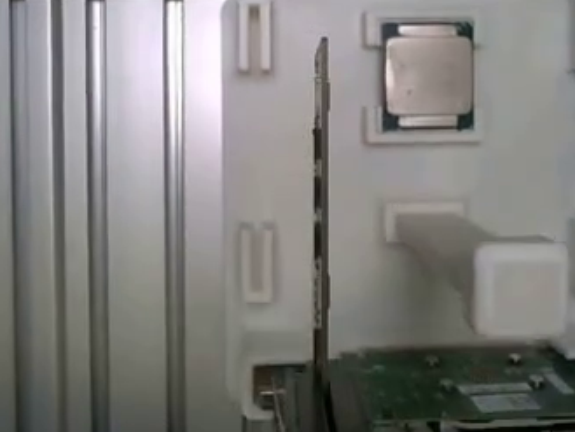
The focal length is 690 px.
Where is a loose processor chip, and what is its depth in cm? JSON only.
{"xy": [427, 79], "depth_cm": 32.4}
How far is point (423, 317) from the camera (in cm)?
33.8
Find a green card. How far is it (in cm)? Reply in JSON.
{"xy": [484, 397], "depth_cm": 28.2}
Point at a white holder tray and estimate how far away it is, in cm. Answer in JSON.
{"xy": [525, 172], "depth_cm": 33.8}
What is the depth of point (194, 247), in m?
0.345
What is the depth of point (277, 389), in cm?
29.1
